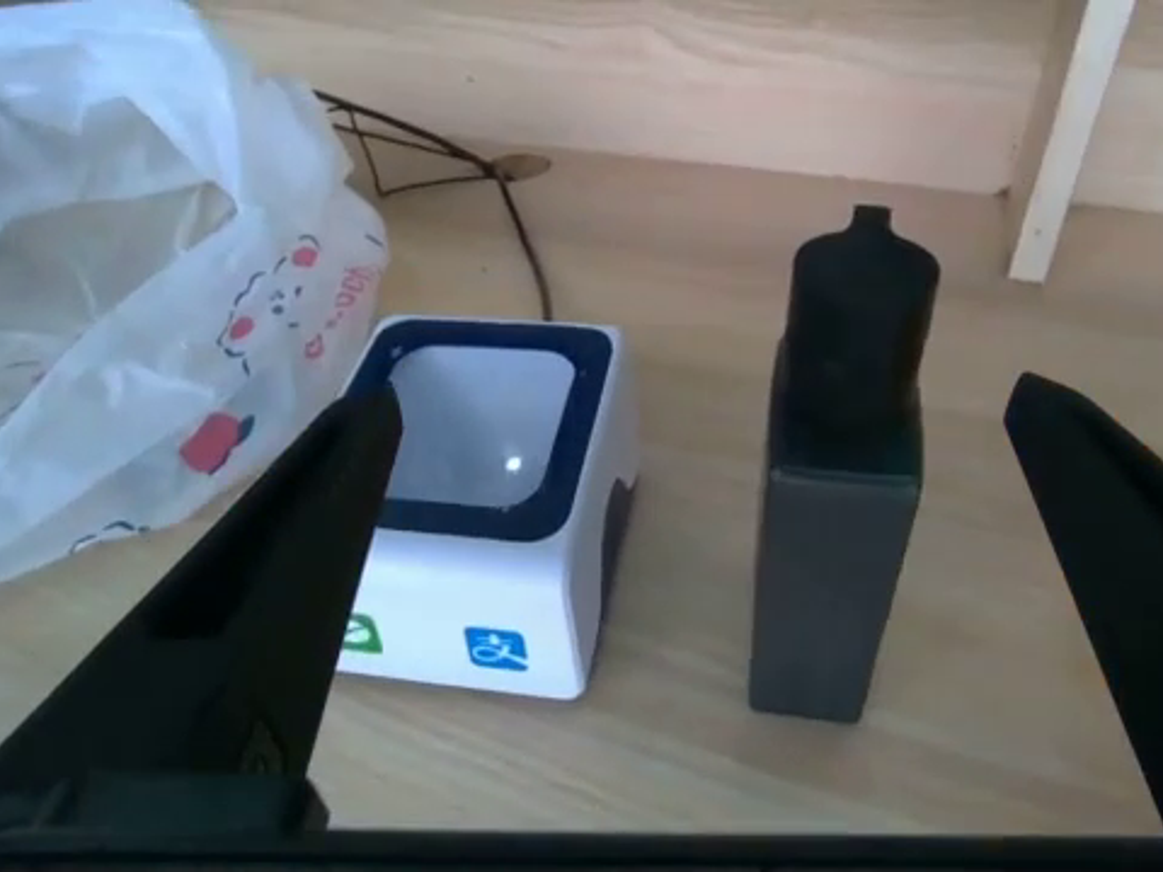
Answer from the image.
To get the white shopping bag at (76, 289) centred in the shot as soon as possible, should the camera turn left or right? Format: JSON
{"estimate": "left"}

Does moving the white scanner at (485, 524) leftward, as the camera sees it, eat into the gap between it and the black cap at (861, 328)? Format: JSON
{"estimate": "no"}

When the black cap at (861, 328) and the white scanner at (485, 524) are slid together sideways, which edge of the black cap at (861, 328) makes contact, right or left? Format: JSON
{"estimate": "left"}

